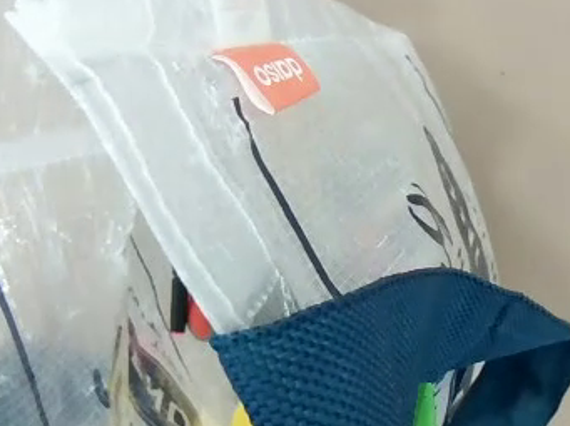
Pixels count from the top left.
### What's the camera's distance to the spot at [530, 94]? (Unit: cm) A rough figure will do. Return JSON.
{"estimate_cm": 33}

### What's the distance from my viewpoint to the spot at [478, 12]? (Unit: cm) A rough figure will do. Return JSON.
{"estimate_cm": 33}

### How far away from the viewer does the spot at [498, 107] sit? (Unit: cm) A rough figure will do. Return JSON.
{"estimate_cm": 34}

